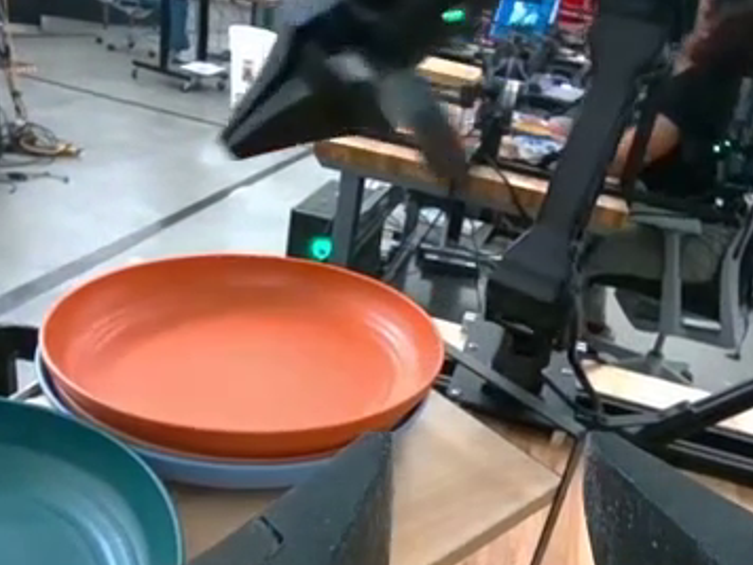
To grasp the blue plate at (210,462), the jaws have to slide left.
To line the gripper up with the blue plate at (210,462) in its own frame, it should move 4.0 inches to the left and 3.3 inches down.
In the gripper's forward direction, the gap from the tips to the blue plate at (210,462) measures 5.8 inches.
